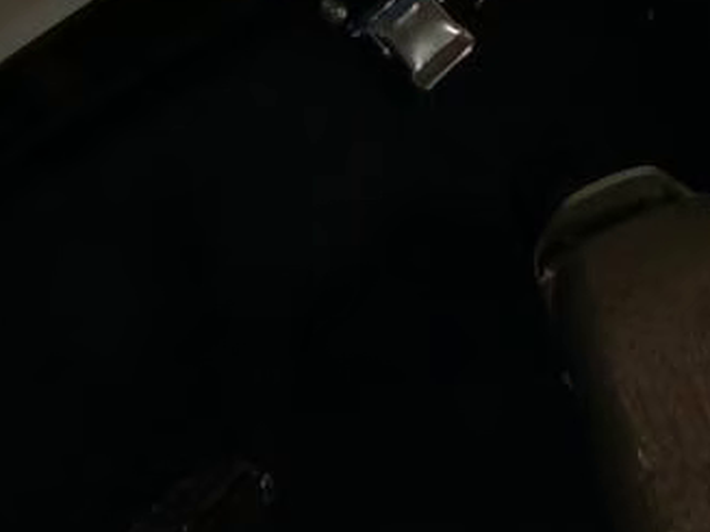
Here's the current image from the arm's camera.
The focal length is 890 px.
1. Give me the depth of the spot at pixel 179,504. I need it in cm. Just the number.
9.2
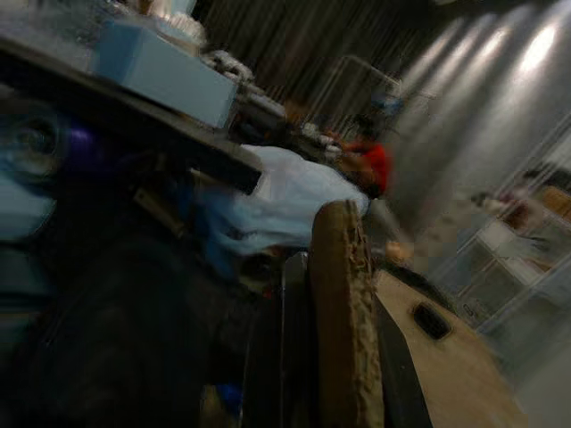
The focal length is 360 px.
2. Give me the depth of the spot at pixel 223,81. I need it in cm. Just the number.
37.4
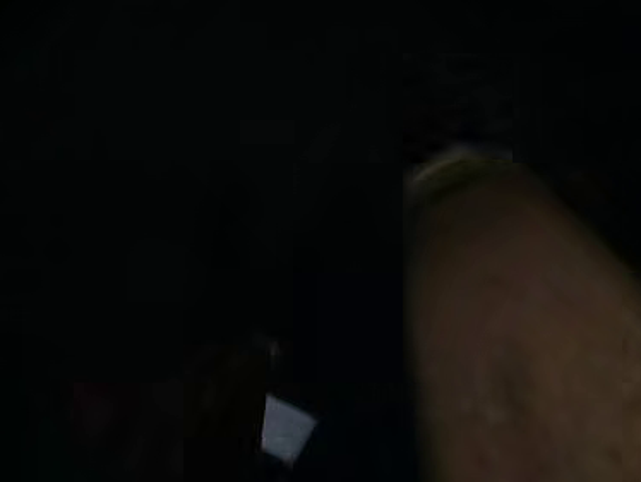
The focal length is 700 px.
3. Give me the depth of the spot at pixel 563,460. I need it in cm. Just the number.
9.7
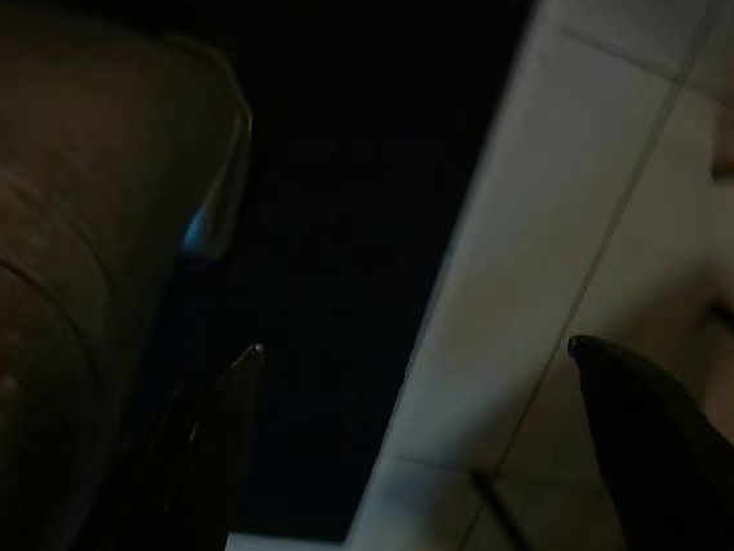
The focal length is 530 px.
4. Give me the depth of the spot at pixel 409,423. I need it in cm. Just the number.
77.2
